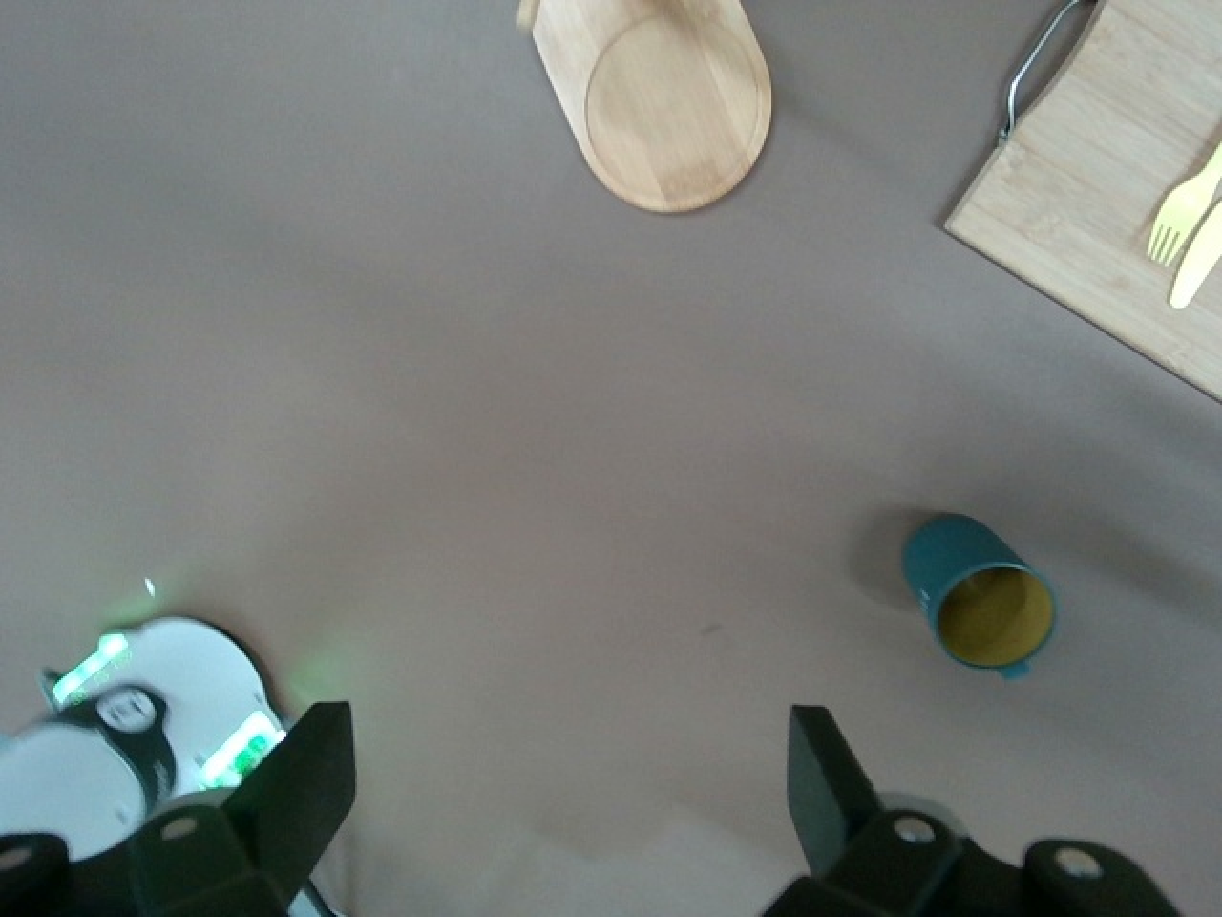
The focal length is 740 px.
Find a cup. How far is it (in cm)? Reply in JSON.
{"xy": [990, 610], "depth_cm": 56.2}
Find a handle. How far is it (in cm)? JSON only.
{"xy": [1051, 29], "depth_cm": 47.5}
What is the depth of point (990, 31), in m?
0.486
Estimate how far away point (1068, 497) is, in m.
0.570
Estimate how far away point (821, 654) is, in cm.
63.1
